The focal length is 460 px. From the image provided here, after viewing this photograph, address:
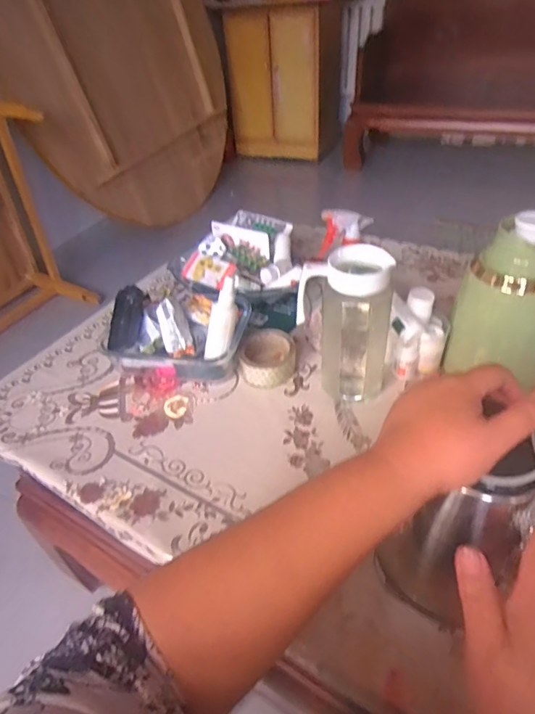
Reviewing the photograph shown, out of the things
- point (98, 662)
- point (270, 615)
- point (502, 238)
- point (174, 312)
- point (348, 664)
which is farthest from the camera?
point (174, 312)

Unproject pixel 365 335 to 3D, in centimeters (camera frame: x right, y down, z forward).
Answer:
(12.4, -2.7, 58.0)

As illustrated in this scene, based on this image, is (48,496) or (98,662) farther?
(48,496)

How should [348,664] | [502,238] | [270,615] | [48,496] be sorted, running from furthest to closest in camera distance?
[48,496]
[502,238]
[348,664]
[270,615]

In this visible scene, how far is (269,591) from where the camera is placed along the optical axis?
294 millimetres

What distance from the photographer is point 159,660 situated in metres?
0.276

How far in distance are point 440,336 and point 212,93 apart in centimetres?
220.8

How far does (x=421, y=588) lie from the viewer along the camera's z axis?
1.392 feet

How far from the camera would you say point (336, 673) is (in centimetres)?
41.5

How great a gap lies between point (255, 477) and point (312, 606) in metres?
0.271

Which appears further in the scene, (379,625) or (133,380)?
(133,380)

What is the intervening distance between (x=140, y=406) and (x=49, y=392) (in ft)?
0.511

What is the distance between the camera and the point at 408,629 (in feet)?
1.389

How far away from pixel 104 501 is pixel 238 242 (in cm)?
49.7

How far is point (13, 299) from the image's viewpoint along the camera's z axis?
5.857 ft

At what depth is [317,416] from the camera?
24.78 inches

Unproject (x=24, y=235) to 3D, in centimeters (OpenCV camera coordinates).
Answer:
(-91.6, -45.7, 171.9)

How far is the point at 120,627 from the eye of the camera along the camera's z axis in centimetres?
28.5

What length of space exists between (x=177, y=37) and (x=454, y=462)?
2.460 m

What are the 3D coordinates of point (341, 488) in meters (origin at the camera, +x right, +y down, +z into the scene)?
(0.051, 0.092, 0.318)

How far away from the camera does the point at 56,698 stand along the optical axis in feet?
0.784

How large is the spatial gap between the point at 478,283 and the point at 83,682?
0.564 metres

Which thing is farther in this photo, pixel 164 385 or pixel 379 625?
pixel 164 385
